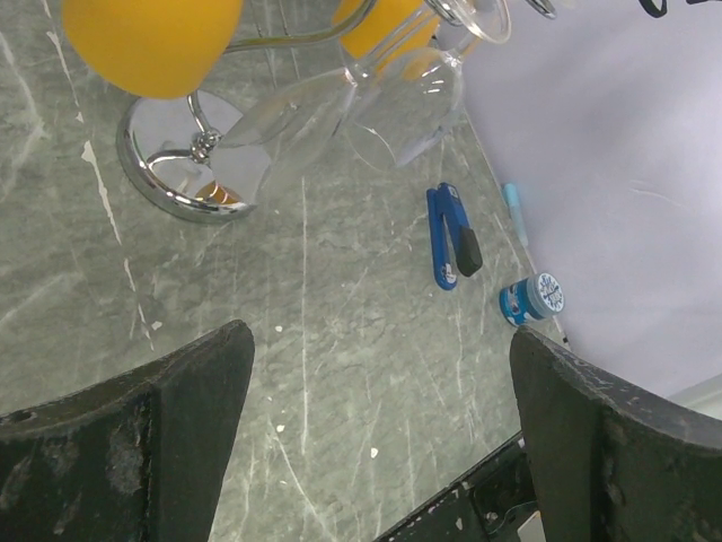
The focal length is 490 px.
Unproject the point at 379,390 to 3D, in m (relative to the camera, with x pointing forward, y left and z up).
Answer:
(0.530, -0.021, -0.130)

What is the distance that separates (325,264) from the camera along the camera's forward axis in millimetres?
549

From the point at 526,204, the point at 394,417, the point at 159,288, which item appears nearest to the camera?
the point at 159,288

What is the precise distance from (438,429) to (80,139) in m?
0.461

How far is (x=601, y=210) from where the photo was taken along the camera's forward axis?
0.746 metres

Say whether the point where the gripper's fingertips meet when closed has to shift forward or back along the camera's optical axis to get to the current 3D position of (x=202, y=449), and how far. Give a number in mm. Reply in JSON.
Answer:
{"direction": "back", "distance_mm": 35}

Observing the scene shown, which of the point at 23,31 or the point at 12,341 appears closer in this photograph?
the point at 12,341

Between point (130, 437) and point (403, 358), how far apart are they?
1.616 ft

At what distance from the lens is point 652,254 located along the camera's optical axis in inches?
27.46

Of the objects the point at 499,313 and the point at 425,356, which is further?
the point at 499,313

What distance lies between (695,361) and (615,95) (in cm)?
41.4

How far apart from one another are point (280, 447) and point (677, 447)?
0.427 m

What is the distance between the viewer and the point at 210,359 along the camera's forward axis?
4.64 inches

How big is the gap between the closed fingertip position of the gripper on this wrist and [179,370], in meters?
0.063

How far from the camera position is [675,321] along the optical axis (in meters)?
0.689

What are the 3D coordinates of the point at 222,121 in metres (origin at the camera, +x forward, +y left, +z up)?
(0.510, 0.140, 0.153)

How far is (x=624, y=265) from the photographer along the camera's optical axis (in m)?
0.731

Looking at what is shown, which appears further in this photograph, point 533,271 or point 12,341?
point 533,271

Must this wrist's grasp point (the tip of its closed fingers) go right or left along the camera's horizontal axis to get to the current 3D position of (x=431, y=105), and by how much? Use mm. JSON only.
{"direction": "right", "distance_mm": 46}

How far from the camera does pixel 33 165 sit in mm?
416

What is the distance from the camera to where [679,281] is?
26.56 inches

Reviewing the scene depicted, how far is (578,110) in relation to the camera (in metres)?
0.747

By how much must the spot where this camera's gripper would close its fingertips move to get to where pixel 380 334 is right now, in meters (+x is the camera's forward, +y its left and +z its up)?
(0.408, -0.018, -0.054)

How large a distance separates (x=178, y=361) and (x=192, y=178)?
393mm

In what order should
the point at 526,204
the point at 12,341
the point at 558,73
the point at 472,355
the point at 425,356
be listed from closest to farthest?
the point at 12,341
the point at 425,356
the point at 472,355
the point at 558,73
the point at 526,204

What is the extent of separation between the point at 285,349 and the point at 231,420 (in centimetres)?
35.2

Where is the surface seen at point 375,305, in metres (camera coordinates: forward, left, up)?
(0.568, -0.018, -0.040)
